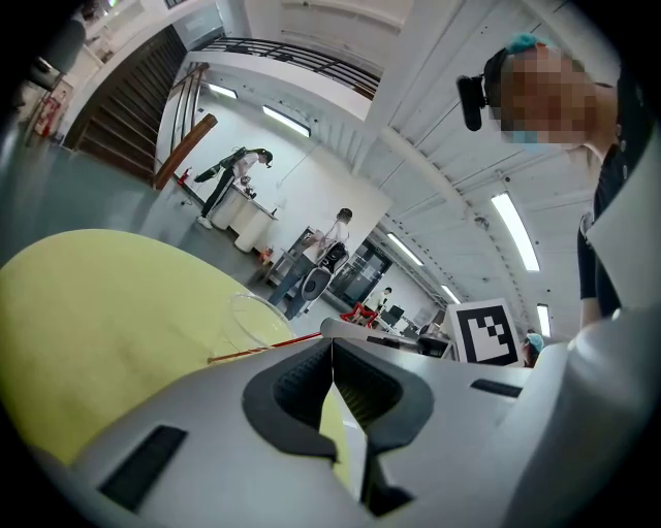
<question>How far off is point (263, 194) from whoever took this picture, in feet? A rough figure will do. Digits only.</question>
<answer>9</answer>
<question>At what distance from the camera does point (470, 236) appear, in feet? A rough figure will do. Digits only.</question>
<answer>7</answer>
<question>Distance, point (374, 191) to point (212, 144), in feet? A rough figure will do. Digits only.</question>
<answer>12</answer>
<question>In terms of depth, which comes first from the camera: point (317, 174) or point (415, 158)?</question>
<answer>point (415, 158)</answer>
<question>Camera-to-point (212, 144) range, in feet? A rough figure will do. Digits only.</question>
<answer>8</answer>
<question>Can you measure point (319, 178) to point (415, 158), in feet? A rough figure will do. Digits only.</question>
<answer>6</answer>
